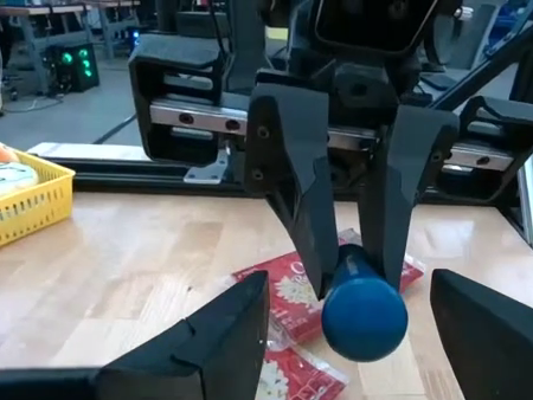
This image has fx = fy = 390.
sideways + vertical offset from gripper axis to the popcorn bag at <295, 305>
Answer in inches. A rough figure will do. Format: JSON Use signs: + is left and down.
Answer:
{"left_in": 1, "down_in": 5}
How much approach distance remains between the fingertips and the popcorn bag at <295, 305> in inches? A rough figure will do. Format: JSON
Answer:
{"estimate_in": 7}
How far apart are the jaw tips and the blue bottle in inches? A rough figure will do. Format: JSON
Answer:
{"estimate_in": 1}
